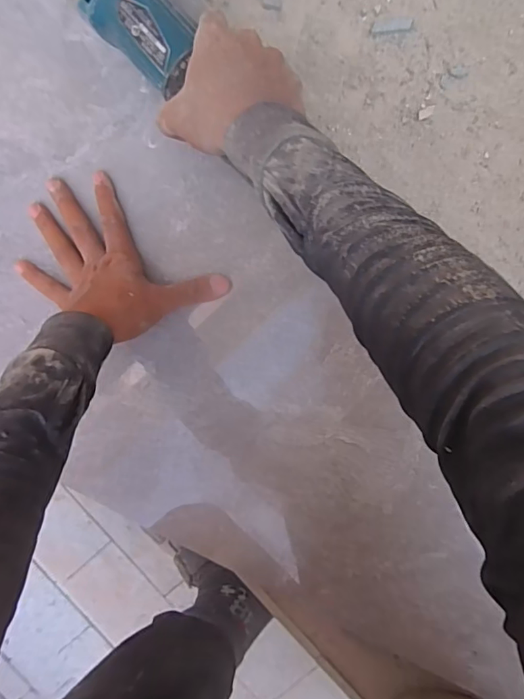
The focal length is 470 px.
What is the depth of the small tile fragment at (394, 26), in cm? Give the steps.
Opposite edges: (370, 29), (413, 23)
True size ≈ 4.4 cm
Apparent size = √((413 − 370)² + (29 − 23)²) = 43 px
Depth = focal length × true size ÷ apparent size = 470 × 4.4 ÷ 43 = 48.1 cm
